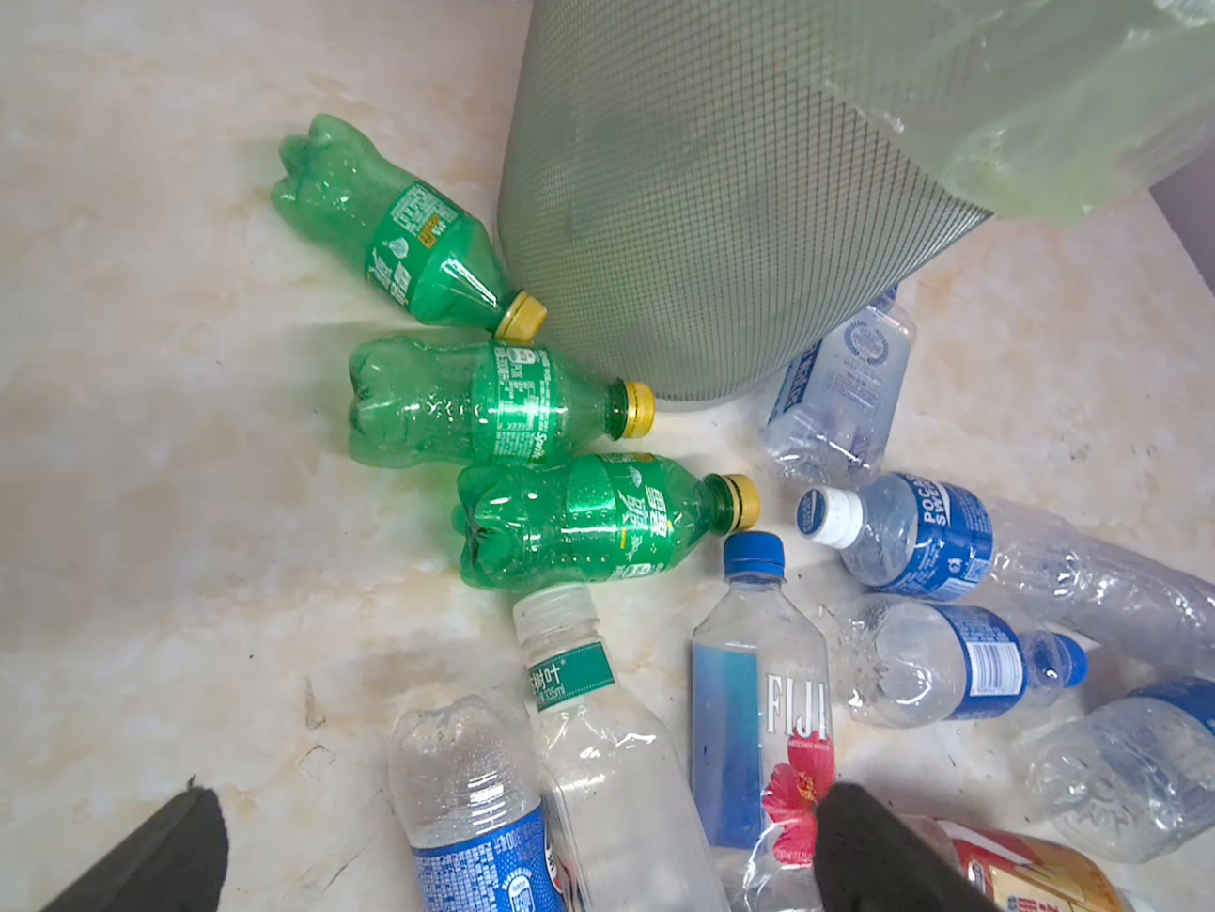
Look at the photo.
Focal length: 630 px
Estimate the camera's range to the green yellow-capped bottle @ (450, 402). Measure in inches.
Looks like 11.9in.
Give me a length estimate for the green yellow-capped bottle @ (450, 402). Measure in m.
It's 0.158m long.
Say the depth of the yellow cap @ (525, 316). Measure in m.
The depth is 0.341m.
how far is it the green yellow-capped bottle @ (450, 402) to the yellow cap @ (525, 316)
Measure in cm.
The distance is about 7.1cm.
